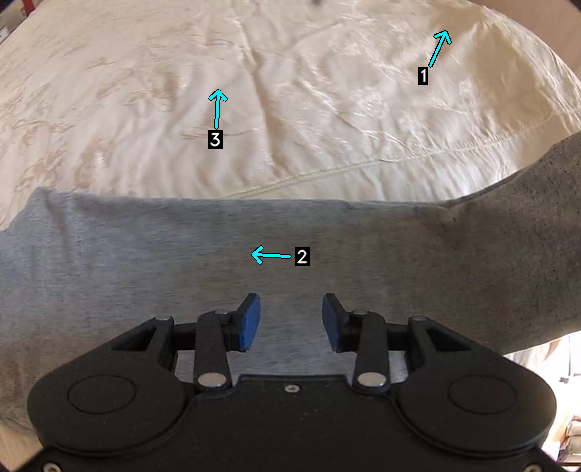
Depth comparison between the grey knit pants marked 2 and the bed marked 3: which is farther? The bed
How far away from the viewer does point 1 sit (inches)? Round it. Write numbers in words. Sixteen inches
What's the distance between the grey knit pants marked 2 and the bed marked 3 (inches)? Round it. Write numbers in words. Eight inches
